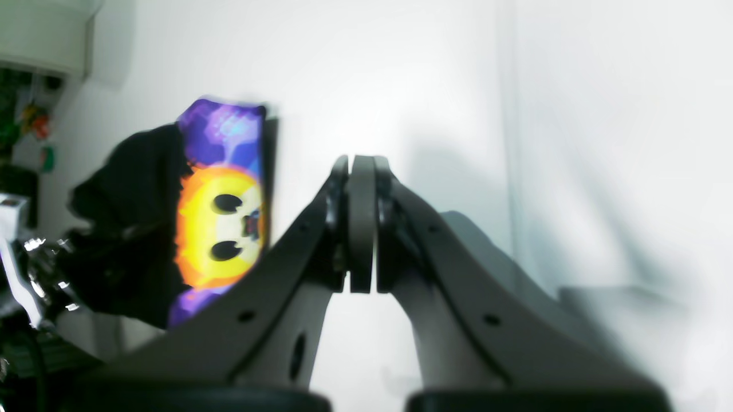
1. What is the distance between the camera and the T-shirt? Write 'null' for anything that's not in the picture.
Looks like 244 mm.
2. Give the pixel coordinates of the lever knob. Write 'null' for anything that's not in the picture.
null
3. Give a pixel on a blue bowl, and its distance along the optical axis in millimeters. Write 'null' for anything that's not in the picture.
null
